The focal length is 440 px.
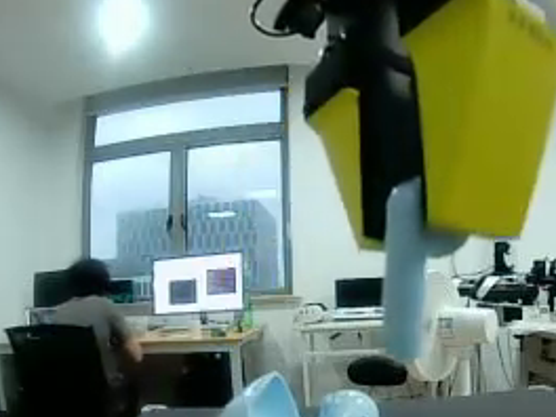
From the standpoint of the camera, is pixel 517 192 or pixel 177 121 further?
pixel 177 121

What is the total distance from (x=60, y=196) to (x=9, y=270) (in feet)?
2.57

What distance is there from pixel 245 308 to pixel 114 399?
92.7cm

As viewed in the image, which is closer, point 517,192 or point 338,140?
point 517,192

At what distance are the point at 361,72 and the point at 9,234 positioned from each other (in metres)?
3.02

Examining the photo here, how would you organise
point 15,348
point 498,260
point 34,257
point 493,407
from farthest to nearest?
point 34,257 > point 498,260 > point 15,348 > point 493,407

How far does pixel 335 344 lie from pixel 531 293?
3.396 feet

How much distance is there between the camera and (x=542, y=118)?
0.209ft

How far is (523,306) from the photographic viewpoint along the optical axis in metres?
1.59

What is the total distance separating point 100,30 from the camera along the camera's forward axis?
2408 millimetres

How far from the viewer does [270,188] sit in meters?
3.07

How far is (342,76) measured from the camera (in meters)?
0.10

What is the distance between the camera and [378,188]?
0.289 feet

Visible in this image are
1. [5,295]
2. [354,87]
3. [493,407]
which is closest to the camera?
[354,87]

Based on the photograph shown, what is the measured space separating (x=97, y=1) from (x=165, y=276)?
1.62m

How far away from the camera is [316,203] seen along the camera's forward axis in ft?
9.58

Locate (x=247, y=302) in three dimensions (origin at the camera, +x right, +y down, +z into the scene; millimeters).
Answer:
(-166, 492, 2318)

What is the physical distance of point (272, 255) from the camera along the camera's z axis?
2.98 meters

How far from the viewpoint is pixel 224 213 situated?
10.142 ft

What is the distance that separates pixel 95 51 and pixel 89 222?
4.295 ft

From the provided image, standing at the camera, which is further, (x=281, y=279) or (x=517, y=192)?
(x=281, y=279)

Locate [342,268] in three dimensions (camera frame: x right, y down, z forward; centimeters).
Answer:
(41.0, 38.3, 280.0)

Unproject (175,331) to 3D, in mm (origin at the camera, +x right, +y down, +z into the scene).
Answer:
(-474, 538, 1926)
